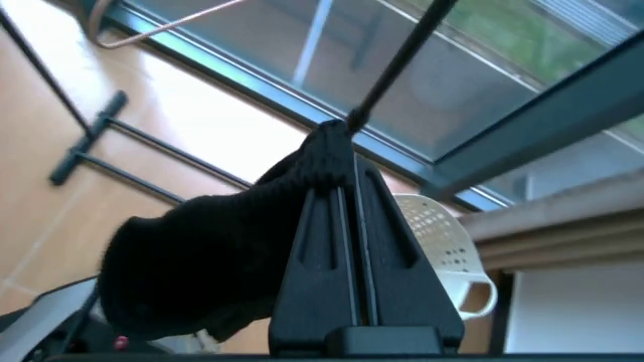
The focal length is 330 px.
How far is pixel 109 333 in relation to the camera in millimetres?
781

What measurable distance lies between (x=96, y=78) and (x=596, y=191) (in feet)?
5.442

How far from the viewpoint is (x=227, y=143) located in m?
1.278

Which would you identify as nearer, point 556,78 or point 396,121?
point 556,78

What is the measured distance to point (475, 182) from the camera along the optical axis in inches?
44.41

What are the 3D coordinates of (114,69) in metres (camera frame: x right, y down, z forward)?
(-0.795, -0.435, 1.246)

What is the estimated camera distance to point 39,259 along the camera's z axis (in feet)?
3.231

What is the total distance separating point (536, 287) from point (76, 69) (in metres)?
1.923

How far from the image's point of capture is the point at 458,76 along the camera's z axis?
0.965 m

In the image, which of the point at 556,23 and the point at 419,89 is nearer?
the point at 556,23

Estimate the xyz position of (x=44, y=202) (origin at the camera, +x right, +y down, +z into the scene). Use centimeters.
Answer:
(-88.9, 6.6, 104.0)

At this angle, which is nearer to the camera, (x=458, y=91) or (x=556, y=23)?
(x=556, y=23)

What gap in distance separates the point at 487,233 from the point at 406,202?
1.109ft

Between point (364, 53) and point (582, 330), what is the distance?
1133mm

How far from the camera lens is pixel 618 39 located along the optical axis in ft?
2.322

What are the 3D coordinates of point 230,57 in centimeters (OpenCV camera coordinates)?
(-36.7, -51.3, 133.8)

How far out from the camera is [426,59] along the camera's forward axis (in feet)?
3.137

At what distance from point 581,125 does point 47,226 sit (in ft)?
5.048

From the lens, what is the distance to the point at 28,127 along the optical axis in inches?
43.22

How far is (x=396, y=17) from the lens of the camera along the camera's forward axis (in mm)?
857

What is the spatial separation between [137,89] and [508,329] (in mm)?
1731
